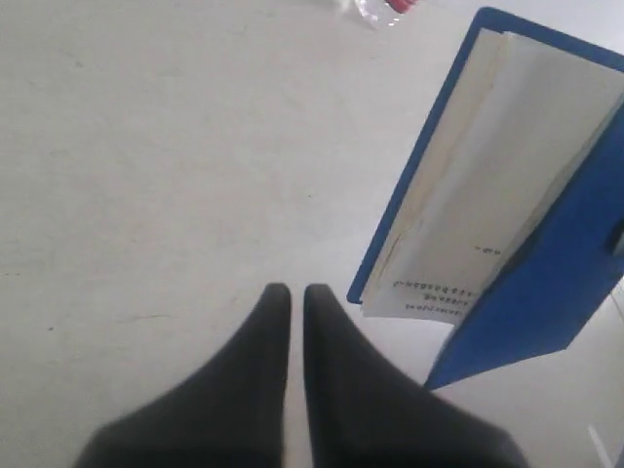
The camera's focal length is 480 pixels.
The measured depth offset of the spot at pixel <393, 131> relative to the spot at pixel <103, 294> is 29.3 cm.
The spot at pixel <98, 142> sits 30.1 cm from the camera.
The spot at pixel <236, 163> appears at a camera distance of 37.1 cm.
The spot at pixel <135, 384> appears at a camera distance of 25.4 cm.
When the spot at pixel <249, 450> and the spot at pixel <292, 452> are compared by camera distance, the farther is the spot at pixel <292, 452>.
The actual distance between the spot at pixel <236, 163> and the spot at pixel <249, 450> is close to 33.1 cm.
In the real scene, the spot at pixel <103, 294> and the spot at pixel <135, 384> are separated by 5.1 cm, point to point.
